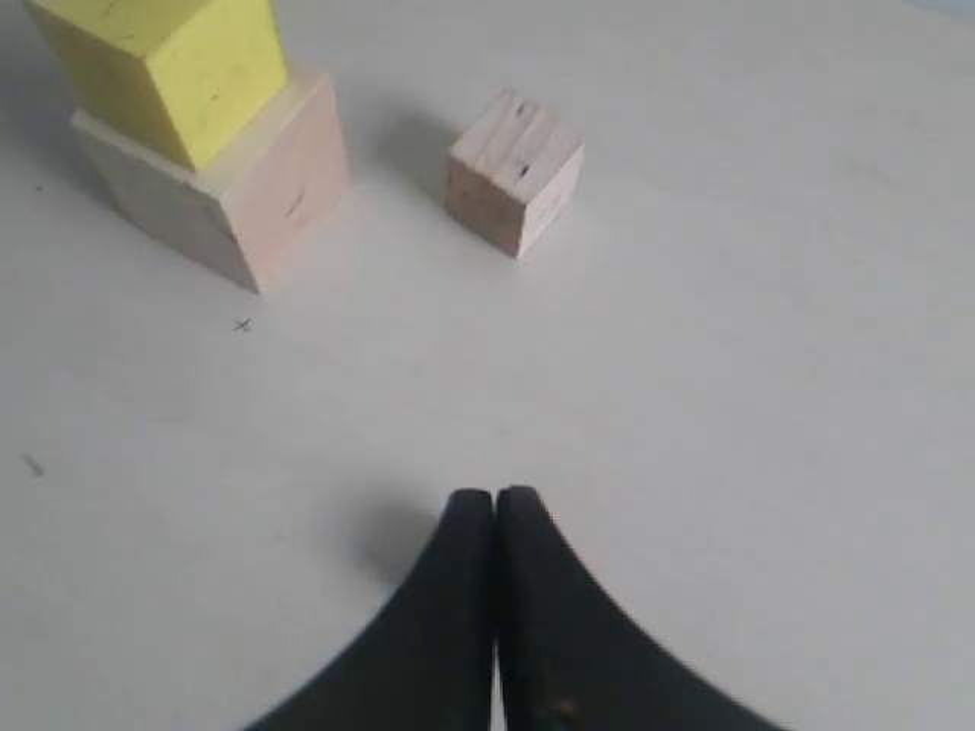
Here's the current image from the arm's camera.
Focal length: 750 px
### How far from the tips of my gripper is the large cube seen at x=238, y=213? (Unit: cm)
24.1

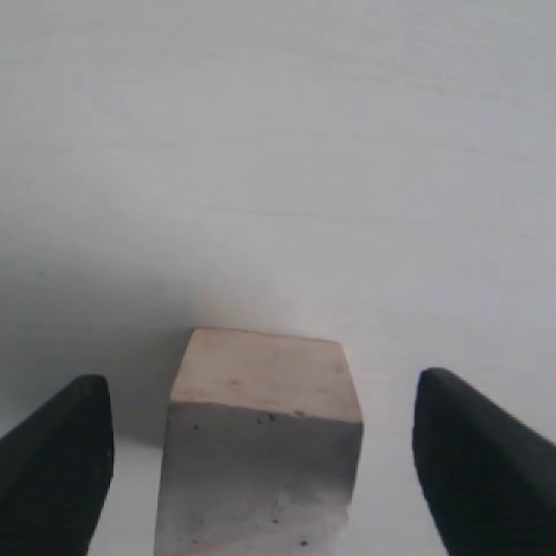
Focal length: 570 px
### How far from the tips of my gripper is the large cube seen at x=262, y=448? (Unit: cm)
0.7

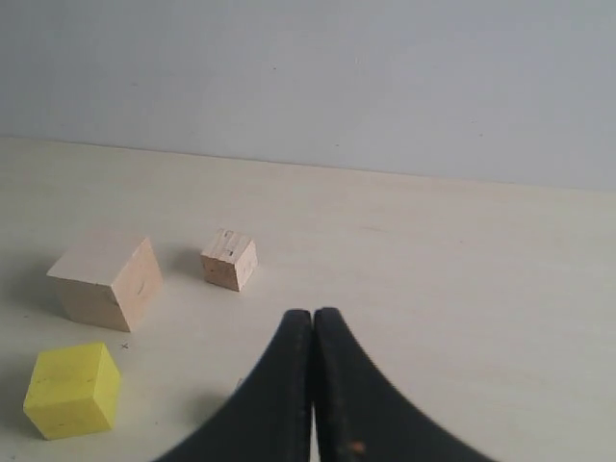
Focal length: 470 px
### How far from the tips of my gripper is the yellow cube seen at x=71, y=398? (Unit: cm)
38.5

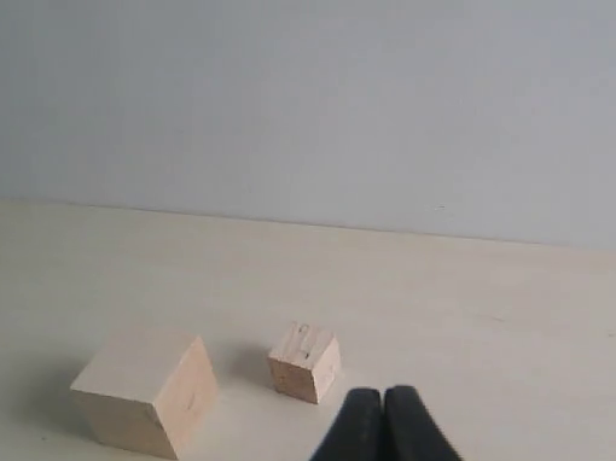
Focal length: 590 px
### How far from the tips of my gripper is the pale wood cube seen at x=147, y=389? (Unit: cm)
41.3

